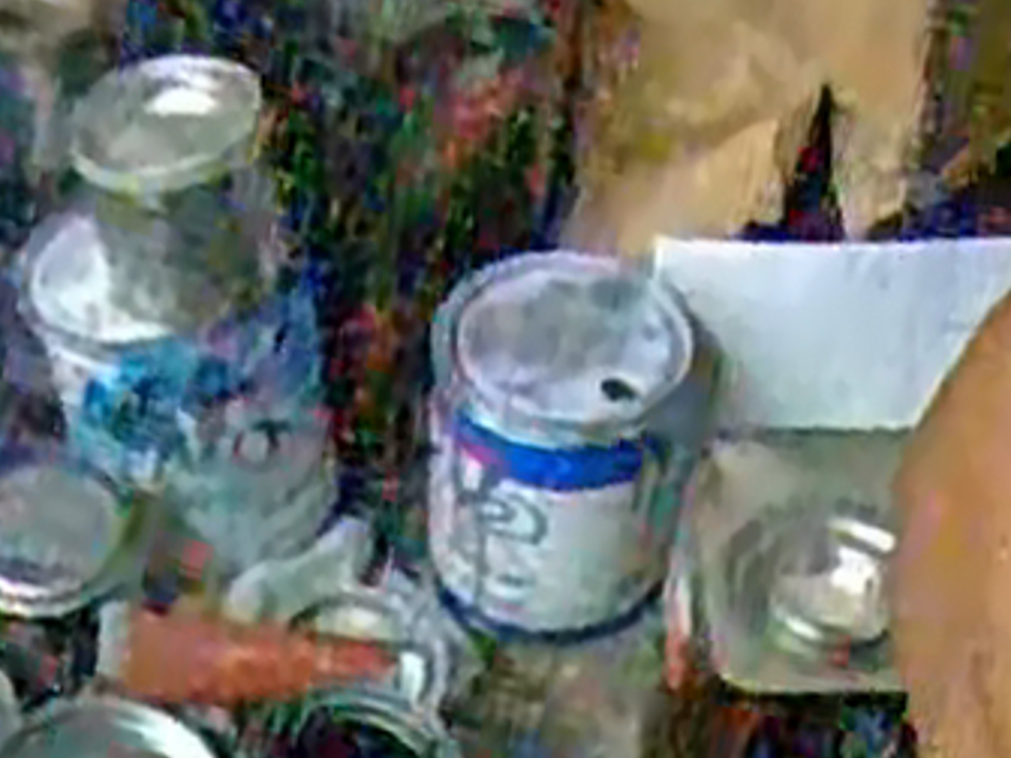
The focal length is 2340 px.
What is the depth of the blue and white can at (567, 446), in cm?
97.3
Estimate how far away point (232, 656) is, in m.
0.864
